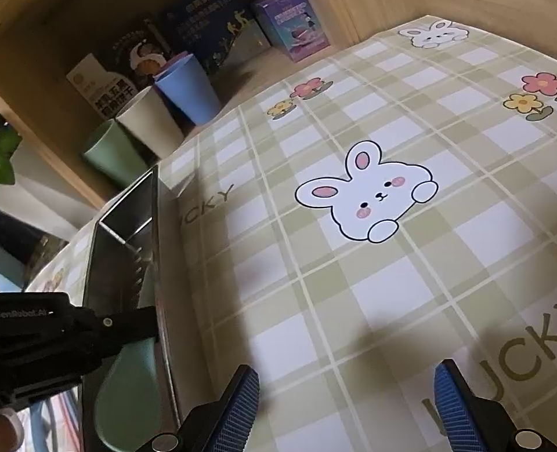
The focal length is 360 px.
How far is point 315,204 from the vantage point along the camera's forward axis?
0.818 ft

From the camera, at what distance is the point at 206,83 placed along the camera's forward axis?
523 mm

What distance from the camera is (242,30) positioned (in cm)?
64.8

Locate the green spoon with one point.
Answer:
(129, 394)

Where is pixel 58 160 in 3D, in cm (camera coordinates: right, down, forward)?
(-31.2, -10.4, 43.4)

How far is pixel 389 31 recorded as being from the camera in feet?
1.364

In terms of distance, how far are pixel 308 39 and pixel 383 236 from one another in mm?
439

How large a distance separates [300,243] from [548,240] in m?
0.149

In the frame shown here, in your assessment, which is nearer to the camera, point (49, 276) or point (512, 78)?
point (512, 78)

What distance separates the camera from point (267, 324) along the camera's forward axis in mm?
202

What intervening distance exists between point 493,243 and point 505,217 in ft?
0.064

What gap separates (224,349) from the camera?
20.7cm

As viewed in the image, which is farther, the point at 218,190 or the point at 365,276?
the point at 218,190

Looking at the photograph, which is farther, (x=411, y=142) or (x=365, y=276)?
(x=411, y=142)

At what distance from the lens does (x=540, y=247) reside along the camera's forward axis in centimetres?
14.5

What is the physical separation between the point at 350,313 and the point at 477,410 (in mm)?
107

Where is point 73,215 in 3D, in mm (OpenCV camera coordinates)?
(-338, -31, 522)

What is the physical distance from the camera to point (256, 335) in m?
0.201

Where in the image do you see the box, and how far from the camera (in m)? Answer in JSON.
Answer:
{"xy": [126, 225], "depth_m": 0.370}
